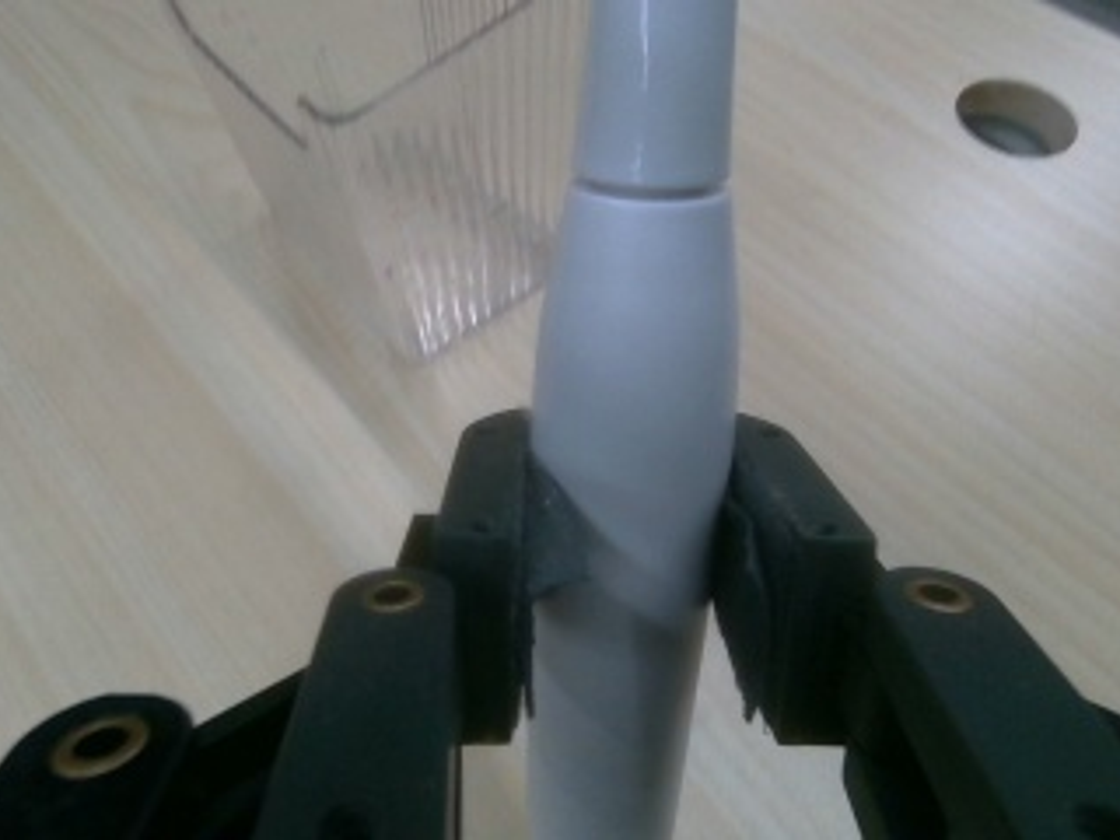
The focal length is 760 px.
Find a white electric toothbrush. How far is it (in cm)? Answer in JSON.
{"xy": [638, 341], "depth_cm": 7.9}
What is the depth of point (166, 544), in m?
0.233
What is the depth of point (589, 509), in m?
0.087
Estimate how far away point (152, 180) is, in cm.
30.5
